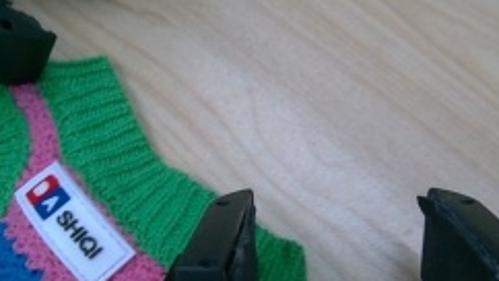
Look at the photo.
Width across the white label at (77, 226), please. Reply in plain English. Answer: Around 0.016 m across.
